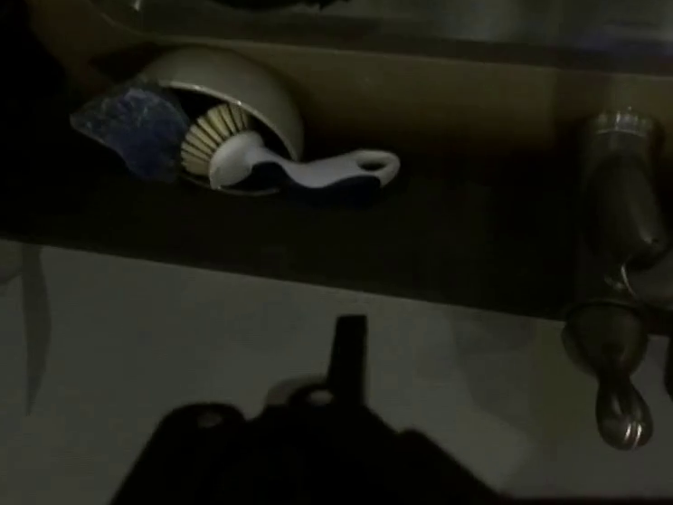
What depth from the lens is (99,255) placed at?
0.592 metres

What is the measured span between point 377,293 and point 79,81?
0.292 m

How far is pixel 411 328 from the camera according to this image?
51.4 cm

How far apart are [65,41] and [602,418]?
1.488 feet

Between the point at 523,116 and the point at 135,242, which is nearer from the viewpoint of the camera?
the point at 523,116

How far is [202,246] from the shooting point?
568 millimetres

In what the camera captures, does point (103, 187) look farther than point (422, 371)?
Yes

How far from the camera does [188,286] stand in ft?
1.849

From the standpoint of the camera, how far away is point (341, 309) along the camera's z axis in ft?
1.746

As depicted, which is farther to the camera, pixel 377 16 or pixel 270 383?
pixel 270 383

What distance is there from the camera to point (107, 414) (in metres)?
0.527

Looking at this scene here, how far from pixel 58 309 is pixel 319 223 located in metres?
0.229

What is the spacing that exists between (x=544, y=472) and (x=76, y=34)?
46.1cm

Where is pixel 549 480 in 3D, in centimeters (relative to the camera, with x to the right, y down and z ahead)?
(15.1, 16.2, 45.3)

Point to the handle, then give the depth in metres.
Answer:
(620, 406), 0.299 metres

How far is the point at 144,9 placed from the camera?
49.0cm

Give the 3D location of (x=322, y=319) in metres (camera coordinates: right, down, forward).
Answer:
(-0.011, 0.053, 0.531)

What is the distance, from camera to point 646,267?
27.6 centimetres
